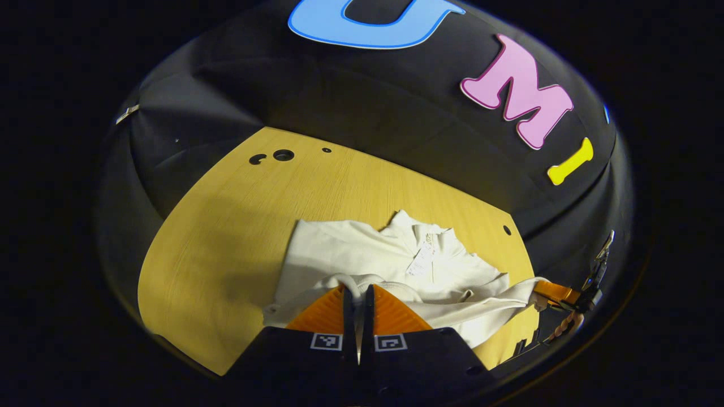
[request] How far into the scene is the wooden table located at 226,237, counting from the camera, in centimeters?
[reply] From the viewpoint of this photo, the wooden table located at 226,237 is 23.9cm away.
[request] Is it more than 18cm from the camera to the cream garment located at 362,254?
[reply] Yep
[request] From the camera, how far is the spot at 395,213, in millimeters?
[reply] The spot at 395,213 lies at roughly 397mm from the camera.
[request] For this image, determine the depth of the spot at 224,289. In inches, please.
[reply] From the lens, the spot at 224,289 is about 7.2in away.
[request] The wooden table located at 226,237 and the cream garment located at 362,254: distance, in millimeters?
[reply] The actual distance between the wooden table located at 226,237 and the cream garment located at 362,254 is close to 235mm.
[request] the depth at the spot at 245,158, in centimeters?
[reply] The spot at 245,158 has a depth from the camera of 37.2cm.
